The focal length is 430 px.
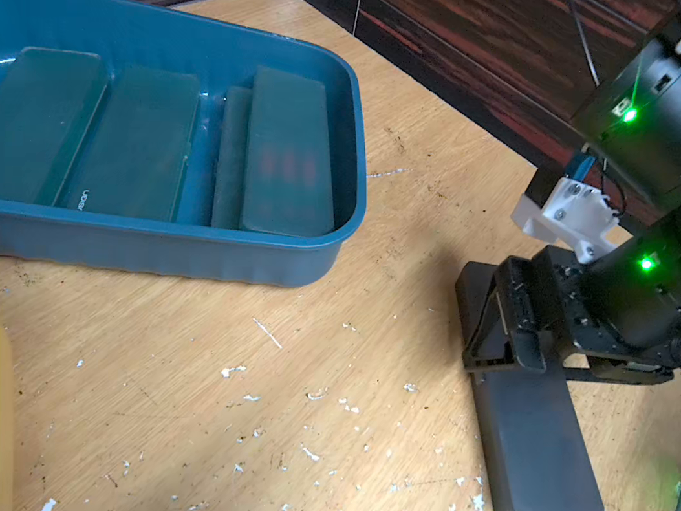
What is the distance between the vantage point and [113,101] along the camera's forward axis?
0.39 metres

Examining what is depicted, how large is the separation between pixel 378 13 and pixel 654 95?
0.53 m

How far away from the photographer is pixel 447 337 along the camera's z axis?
35.9cm

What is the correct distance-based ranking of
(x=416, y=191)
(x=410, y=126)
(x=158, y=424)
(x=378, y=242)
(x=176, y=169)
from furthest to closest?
(x=410, y=126) > (x=416, y=191) > (x=378, y=242) > (x=176, y=169) > (x=158, y=424)

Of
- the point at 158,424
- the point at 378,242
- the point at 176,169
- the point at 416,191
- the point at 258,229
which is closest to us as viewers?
the point at 158,424

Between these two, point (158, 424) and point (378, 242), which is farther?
point (378, 242)

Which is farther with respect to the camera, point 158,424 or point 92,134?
point 92,134

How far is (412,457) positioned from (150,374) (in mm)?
186

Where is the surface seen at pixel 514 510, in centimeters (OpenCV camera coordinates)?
(11.2, 15.3, 26.0)

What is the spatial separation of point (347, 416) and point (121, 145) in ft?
0.88

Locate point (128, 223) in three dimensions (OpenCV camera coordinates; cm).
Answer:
(-12.4, -1.6, 26.2)

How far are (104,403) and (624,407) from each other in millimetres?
403

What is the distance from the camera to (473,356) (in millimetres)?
315

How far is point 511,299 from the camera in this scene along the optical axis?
0.881 feet

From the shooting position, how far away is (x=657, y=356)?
24.1cm

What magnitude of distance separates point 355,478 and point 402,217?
0.24 meters

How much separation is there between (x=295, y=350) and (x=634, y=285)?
0.714 feet

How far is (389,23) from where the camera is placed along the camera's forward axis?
0.64 meters

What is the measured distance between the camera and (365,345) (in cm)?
33.6

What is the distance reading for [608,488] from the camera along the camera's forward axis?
306 millimetres

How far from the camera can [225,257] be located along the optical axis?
0.30 metres

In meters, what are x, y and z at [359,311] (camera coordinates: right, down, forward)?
(0.016, 0.045, 0.355)

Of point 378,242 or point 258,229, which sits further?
point 378,242
